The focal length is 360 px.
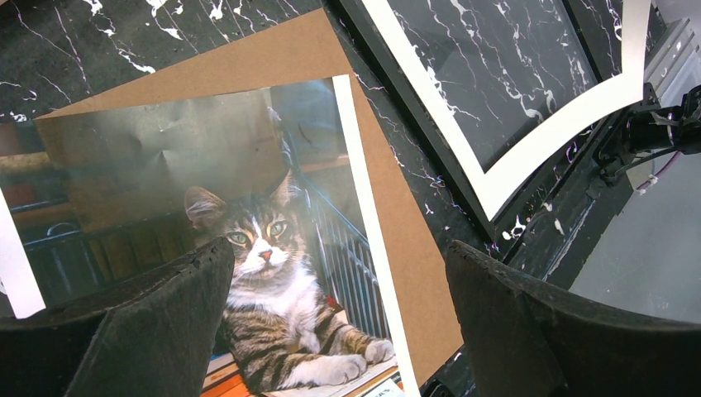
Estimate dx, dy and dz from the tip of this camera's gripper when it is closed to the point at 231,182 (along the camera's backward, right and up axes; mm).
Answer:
(-160, -95, 35)

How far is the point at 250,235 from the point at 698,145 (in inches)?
23.79

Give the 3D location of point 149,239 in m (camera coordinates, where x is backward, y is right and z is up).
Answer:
(-0.282, -0.155, -0.030)

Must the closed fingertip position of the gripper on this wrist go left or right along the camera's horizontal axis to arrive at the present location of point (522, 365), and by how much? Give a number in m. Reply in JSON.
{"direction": "right", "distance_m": 0.045}

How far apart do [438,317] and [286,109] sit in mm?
283

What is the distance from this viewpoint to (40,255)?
0.252 metres

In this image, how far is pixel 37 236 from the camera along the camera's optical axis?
251 mm

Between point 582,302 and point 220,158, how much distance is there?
0.281 meters

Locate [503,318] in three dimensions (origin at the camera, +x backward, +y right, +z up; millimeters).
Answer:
(-95, 43, -31)

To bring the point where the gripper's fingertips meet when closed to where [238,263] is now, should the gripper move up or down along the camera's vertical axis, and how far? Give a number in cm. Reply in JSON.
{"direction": "down", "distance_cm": 3.6}

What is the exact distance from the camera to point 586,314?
7.1cm

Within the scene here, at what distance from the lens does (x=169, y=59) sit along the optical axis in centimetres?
28.8

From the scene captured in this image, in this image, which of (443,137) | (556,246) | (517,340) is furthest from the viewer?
(556,246)

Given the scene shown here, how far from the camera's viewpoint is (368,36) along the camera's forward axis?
35.6 centimetres

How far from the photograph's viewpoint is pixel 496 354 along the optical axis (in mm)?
100

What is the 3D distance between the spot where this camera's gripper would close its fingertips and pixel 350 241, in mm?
211

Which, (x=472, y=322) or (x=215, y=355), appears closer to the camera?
(x=472, y=322)

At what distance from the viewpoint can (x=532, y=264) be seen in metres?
0.484

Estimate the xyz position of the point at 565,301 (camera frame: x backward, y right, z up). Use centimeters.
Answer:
(-8.3, 5.2, -2.3)

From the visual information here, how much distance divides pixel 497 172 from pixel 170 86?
371mm

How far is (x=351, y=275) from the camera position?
1.184 feet

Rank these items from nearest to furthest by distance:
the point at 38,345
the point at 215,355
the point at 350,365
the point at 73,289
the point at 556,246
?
the point at 38,345
the point at 73,289
the point at 215,355
the point at 350,365
the point at 556,246

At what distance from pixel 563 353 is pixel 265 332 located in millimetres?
292

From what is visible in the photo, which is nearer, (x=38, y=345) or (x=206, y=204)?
(x=38, y=345)

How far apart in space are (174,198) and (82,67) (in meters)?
0.116

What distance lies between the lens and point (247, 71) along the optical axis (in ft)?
1.033

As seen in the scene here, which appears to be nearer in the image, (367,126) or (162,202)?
(162,202)
